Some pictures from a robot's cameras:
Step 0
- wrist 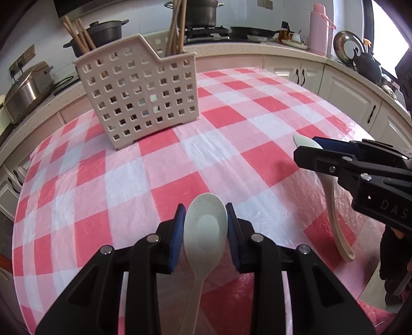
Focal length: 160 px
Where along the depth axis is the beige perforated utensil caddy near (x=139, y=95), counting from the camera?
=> about 0.172 metres
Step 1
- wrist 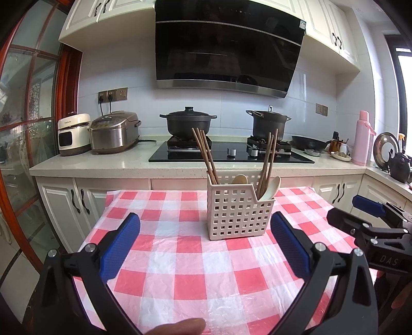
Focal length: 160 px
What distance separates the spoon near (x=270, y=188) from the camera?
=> about 0.346 metres
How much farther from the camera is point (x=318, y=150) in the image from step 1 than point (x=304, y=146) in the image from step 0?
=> 0.813 metres
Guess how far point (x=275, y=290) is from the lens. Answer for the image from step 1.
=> about 0.206 metres
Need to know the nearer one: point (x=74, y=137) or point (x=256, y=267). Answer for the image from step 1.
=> point (x=256, y=267)
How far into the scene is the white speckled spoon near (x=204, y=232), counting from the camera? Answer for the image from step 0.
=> about 0.109 metres
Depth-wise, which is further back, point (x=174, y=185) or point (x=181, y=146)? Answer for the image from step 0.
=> point (x=181, y=146)
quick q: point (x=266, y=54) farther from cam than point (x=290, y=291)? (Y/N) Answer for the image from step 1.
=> Y
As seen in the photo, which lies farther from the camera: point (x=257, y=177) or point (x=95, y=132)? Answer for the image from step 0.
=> point (x=95, y=132)
